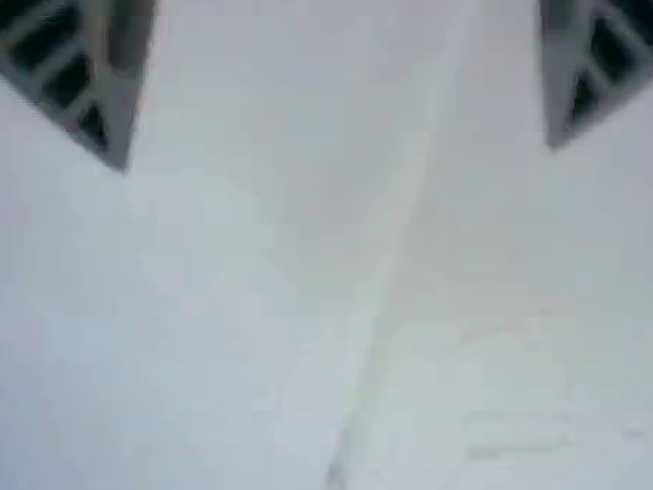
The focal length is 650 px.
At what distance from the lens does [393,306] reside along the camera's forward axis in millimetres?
169

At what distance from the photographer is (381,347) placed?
0.17 meters

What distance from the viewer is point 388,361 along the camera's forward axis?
0.17m

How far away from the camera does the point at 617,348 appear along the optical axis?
169 millimetres

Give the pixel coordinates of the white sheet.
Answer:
[148,431]

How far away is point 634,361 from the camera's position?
0.553 feet
